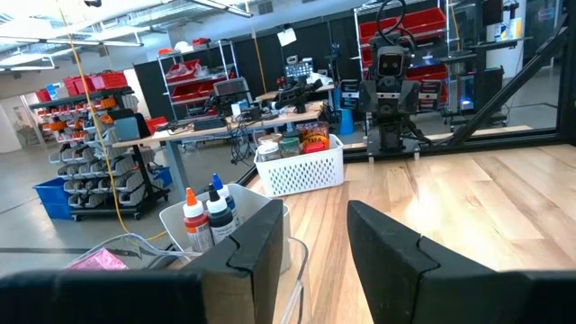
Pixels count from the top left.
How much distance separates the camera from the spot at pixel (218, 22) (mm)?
Roughly 4822 millimeters
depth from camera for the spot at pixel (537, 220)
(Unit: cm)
Roughly 39.9 centimeters
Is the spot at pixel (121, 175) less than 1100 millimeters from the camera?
Nope
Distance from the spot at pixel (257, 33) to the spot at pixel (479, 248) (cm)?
Roughly 490.1 centimeters
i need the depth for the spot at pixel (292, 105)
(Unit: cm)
Roughly 227.2 centimeters
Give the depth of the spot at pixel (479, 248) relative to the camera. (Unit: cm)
Roughly 36.6 centimeters
